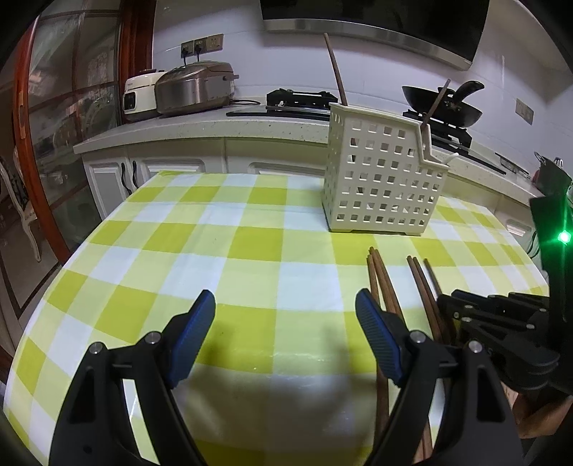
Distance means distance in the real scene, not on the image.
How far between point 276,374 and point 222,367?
3.9cm

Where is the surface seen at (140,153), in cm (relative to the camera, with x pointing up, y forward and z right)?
(25.6, 54.1, -44.7)

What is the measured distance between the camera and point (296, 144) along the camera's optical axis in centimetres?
44.2

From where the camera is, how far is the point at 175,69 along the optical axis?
1.846 ft

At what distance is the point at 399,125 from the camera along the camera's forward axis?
0.18 metres

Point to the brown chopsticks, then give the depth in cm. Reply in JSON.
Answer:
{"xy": [383, 283], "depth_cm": 19.9}

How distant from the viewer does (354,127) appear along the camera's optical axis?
0.617ft

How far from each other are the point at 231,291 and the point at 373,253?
0.16 m

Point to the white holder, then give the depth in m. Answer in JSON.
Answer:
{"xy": [383, 172], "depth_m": 0.215}

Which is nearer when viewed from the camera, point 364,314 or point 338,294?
point 364,314

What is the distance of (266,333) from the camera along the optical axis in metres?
0.16

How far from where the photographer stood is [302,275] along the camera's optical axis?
0.21 meters

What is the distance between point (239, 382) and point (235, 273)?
4.17 inches

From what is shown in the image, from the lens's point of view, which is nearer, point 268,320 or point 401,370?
point 401,370

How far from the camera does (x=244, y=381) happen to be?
12.5cm

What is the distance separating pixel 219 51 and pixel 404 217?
1123 mm

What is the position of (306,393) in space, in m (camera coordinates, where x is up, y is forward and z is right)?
(-0.105, 0.121, 0.014)

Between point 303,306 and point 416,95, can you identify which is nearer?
point 303,306

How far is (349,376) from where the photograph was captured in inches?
5.11
